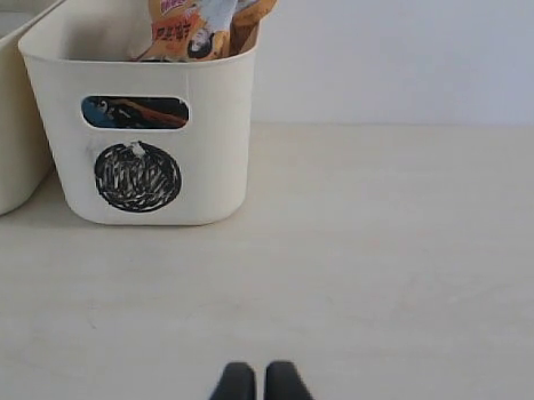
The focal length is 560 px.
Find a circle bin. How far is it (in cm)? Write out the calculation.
Position in the image: (144, 127)
Edge pixels: (40, 112), (249, 112)
Apparent size = 249 - 40 = 209 px
Actual size ~ 15.7 cm
Distance = focal length * actual size / apparent size = 560 * 15.7 / 209 = 42.1 cm
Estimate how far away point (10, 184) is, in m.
0.477
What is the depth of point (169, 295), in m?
0.408
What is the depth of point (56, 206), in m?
0.506
